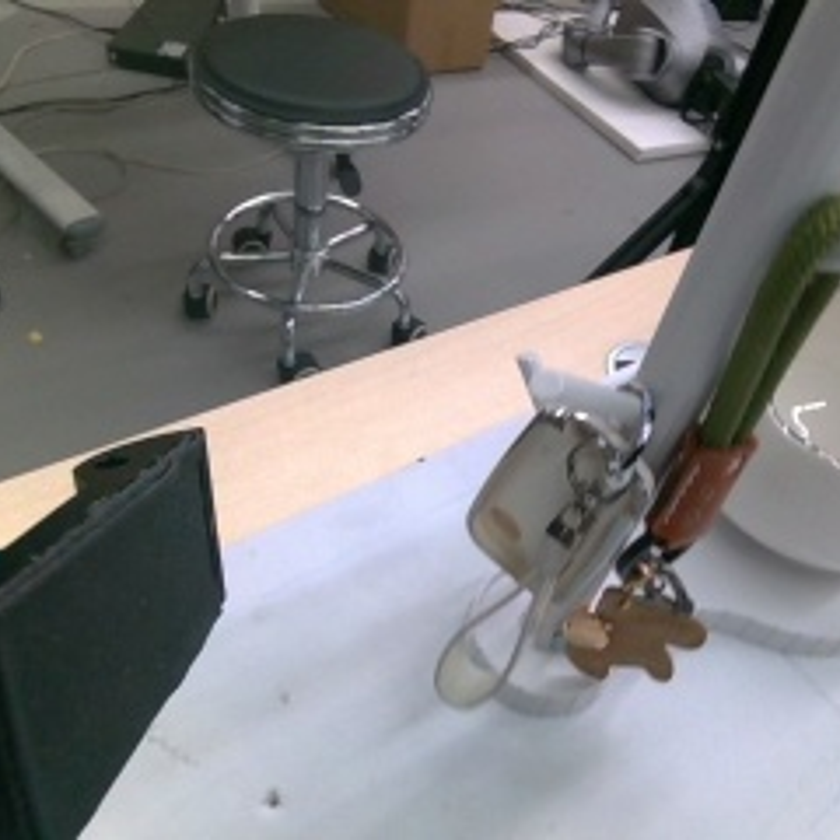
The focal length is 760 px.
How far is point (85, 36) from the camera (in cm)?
187.6
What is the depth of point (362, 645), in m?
0.28
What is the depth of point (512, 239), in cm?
163.8
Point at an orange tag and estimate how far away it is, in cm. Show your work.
Position in the image: (701, 477)
Edge pixels: (670, 470), (721, 500)
Apparent span = sqrt((721 - 670)^2 + (500 - 470)^2) = 59 px
True span: about 1.5 cm
Depth = focal length * true span / apparent span = 760 * 1.5 / 59 = 19.3 cm
